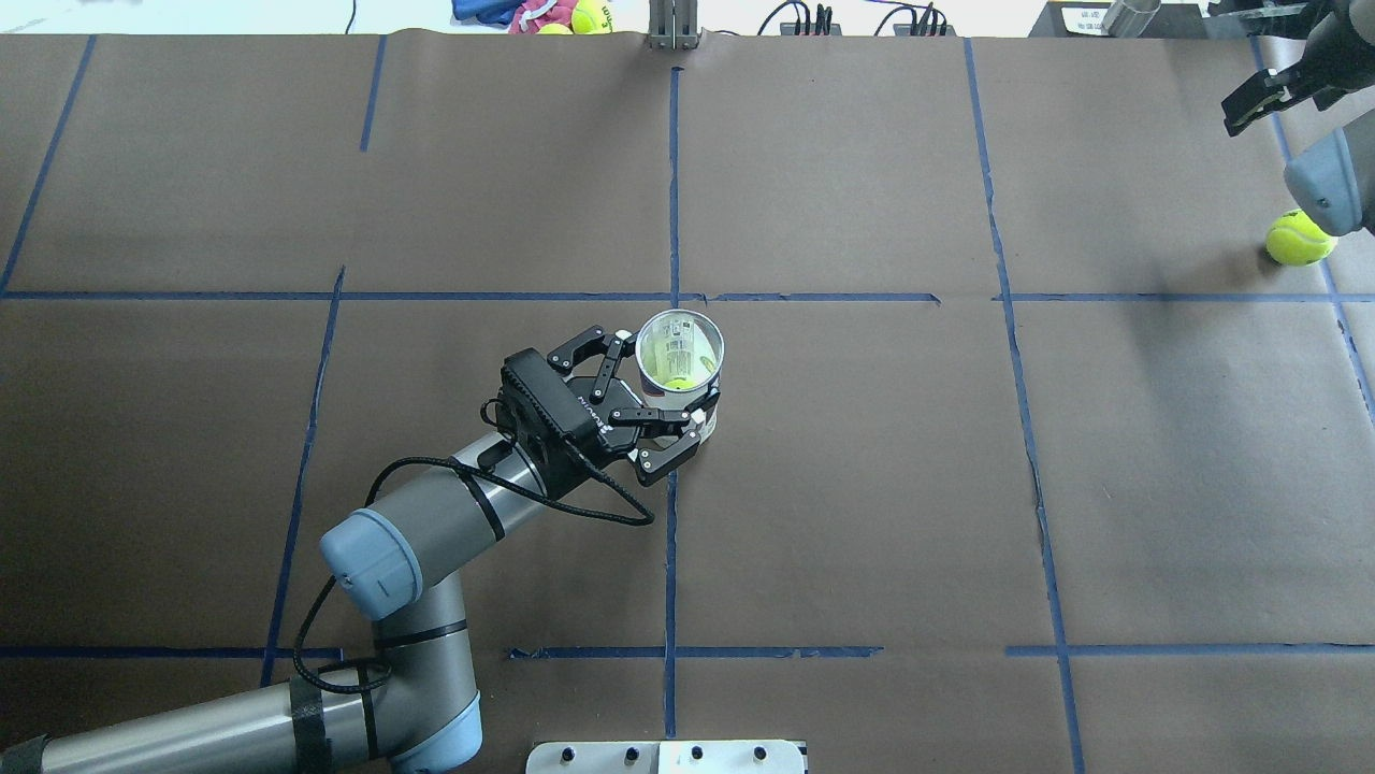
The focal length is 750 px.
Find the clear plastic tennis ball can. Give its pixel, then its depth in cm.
(674, 347), 71.7 cm
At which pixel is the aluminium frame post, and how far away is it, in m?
(672, 24), 0.991 m
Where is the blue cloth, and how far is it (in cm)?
(498, 14), 117.7 cm
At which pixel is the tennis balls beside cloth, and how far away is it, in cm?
(588, 16), 111.3 cm
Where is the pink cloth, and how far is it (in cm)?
(530, 16), 115.8 cm
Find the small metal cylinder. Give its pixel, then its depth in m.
(1127, 17), 1.069 m
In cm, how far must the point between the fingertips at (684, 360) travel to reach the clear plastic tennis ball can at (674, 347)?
4.2
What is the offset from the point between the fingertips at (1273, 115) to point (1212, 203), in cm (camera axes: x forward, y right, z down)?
14.1, 3.3, 6.0
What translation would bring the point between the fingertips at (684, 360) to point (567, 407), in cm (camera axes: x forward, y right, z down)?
-15.0, -8.1, 3.8
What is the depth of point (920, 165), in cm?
97.0
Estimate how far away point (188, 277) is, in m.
0.896
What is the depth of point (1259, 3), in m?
1.184
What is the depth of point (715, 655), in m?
0.757
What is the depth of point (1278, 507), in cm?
81.8
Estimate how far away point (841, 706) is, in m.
0.739
